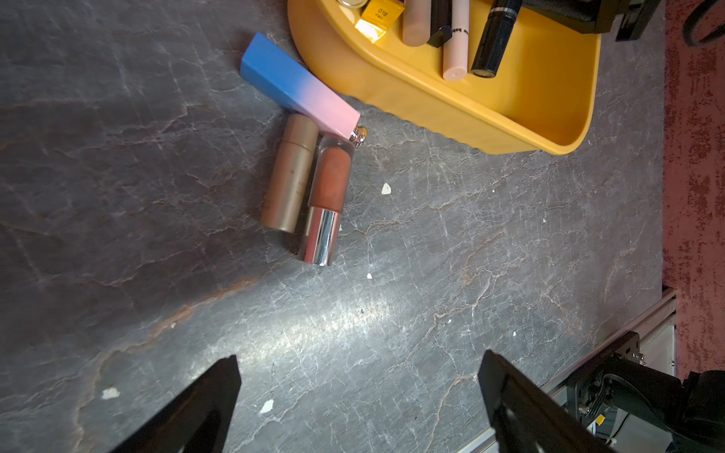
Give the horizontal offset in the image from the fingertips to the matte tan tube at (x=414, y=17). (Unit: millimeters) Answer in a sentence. The lateral offset of the matte tan tube at (x=414, y=17) from the gripper fingertips is 39 mm right.
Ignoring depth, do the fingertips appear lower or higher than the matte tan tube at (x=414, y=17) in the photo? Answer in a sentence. The fingertips are lower in the photo.
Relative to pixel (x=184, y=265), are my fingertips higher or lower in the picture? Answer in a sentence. In the picture, the fingertips appear lower than pixel (x=184, y=265).
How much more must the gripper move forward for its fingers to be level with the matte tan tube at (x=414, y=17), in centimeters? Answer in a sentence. Looking down the gripper's axis, the fingertips are behind the matte tan tube at (x=414, y=17) by 16.1 cm.
